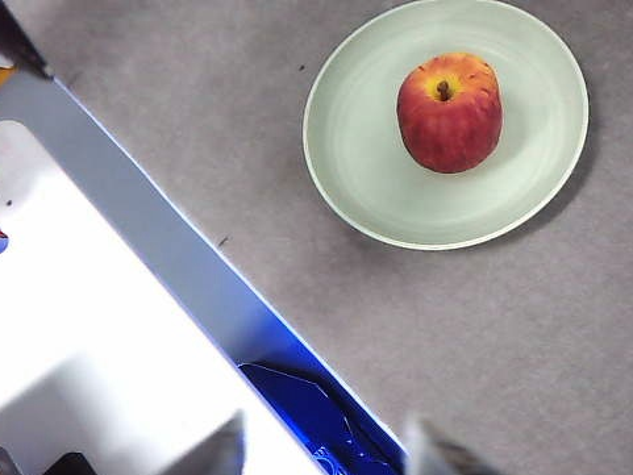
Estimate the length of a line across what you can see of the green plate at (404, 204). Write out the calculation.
Real size ≈ 19.8 cm
Edges: (304, 125), (587, 125)
Apparent size = 587 - 304 = 283 px
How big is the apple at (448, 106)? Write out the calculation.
Real size ≈ 7.5 cm
Edges: (440, 55), (459, 171)
Apparent size = √((459 - 440)² + (171 - 55)²) = 118 px
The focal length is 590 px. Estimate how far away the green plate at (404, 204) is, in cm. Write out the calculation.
Depth = focal length · real size / apparent size = 590 · 19.8 / 283 = 41.3 cm
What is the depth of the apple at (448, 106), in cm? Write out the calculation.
Depth = focal length · real size / apparent size = 590 · 7.5 / 118 = 37.5 cm
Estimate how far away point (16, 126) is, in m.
0.526
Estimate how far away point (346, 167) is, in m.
0.455
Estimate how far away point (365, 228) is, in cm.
42.6
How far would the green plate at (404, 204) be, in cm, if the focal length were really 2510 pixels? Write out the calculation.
Depth = focal length · real size / apparent size = 2510 · 19.8 / 283 = 175.6 cm
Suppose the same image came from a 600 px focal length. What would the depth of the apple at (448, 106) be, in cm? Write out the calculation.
Depth = focal length · real size / apparent size = 600 · 7.5 / 118 = 38.1 cm
